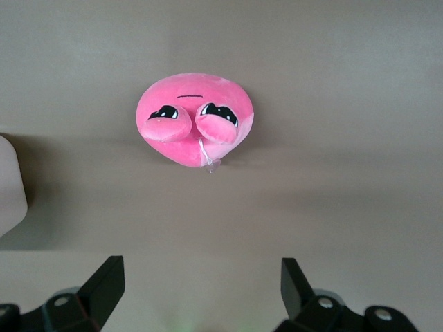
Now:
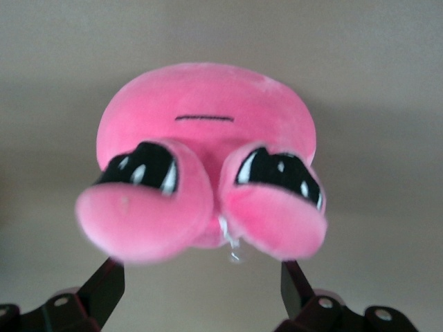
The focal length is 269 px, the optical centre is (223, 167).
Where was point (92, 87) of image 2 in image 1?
[127, 91]
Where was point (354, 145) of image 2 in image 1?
[285, 118]
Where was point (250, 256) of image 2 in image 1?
[229, 198]
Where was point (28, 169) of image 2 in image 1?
[85, 145]
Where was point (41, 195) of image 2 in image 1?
[92, 162]
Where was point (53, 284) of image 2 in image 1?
[96, 229]
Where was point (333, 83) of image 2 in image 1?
[267, 81]
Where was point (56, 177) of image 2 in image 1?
[102, 149]
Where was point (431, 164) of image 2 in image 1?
[334, 127]
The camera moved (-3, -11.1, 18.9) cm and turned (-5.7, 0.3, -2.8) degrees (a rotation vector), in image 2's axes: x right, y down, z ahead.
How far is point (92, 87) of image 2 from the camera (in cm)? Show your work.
Match in image 1: (127, 91)
Lens distortion: small
With the camera's turn undone = (127, 91) rotated by (5.7, -0.3, 2.8) degrees = (127, 56)
Shift in x = 127 − 92 = 35 px
Pixels from centre = 127 − 223 = -96 px
Depth = (focal length × move right − pixels from centre × move ahead) ÷ shift = (269 × (-3) − (-96) × 18.9) ÷ 35 = (-807 − (-1814.4)) ÷ 35 = 1007.4 ÷ 35 = 28.8 cm
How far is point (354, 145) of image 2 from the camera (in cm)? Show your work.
Match in image 1: (285, 118)
Lens distortion: small
With the camera's turn undone = (285, 118) rotated by (5.7, -0.3, 2.8) degrees = (288, 93)
Shift in x = 288 − 354 = -66 px
Pixels from centre = 288 − 223 = 65 px
Depth = (focal length × move right − pixels from centre × move ahead) ÷ shift = (269 × (-3) − 65 × 18.9) ÷ (-66) = (-807 − 1228.5) ÷ (-66) = -2035.5 ÷ (-66) = 30.8 cm
